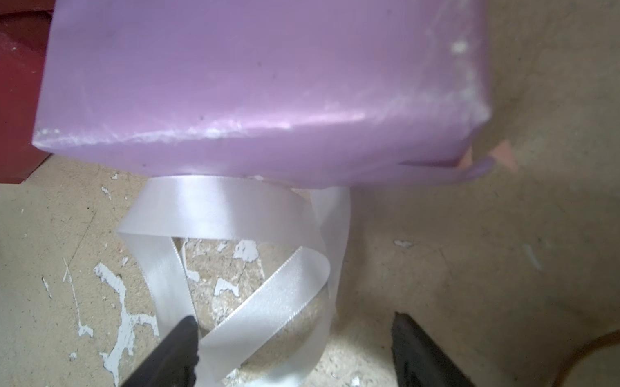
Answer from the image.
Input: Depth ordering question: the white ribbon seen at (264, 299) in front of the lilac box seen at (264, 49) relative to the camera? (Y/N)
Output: N
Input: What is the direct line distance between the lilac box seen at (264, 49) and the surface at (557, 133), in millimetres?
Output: 112 millimetres
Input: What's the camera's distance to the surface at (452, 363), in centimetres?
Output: 7.6 centimetres
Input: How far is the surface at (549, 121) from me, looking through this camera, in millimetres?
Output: 108 millimetres
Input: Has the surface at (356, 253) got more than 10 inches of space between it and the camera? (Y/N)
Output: N
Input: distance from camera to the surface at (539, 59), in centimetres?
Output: 11.0 centimetres
